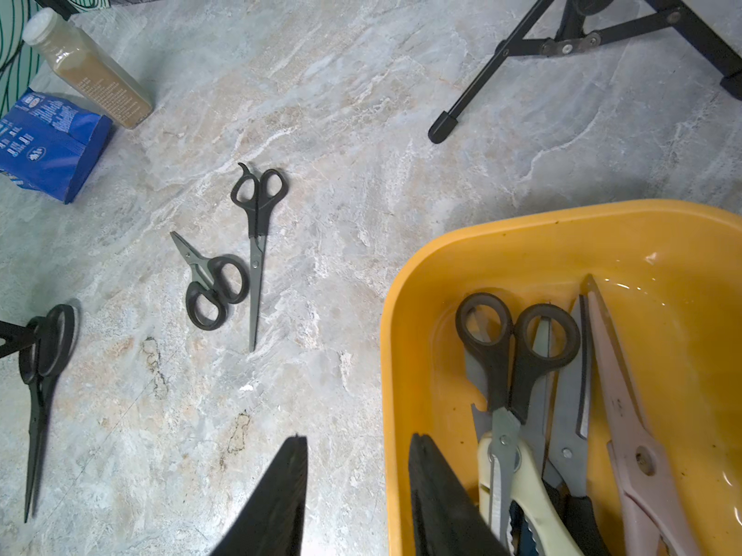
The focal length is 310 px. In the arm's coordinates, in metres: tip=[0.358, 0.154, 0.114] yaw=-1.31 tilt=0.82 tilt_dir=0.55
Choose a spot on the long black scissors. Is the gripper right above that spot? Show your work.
Long black scissors: at (35, 432)
Spot straight below the gripper: (383, 431)
Error right in the picture ~ -0.332 m
Error up in the picture ~ -0.023 m
Picture right, in the arm's axes = (cos(yaw), sin(yaw)) = (cos(-1.31), sin(-1.31)) = (0.258, -0.966)
Picture up, in the arm's axes = (-sin(yaw), cos(yaw)) = (0.966, 0.258)
Move = error right * picture right + error up * picture up = -0.332 * (0.258, -0.966) + (-0.023) * (0.966, 0.258) = (-0.108, 0.315) m
New position = tip + move = (0.358, 0.154) + (-0.108, 0.315) = (0.250, 0.469) m
Distance to move = sqrt((-0.108)**2 + 0.315**2) = 0.333 m
Lined up (within 0.02 m)? 0.333 >= 0.02, so no
